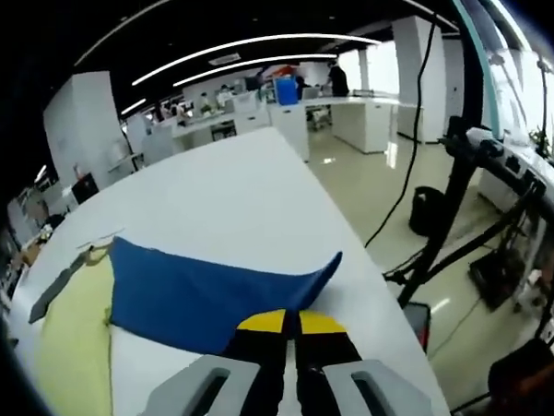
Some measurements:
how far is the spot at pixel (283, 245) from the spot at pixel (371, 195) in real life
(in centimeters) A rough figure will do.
166 centimeters
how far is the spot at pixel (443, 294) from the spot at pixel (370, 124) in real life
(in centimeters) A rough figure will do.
221 centimeters
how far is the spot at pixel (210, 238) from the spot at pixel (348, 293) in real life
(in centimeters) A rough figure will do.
22 centimeters
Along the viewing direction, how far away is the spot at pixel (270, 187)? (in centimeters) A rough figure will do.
40 centimeters
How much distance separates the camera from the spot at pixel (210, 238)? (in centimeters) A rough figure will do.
29 centimeters
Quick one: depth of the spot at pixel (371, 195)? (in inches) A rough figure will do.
65 inches
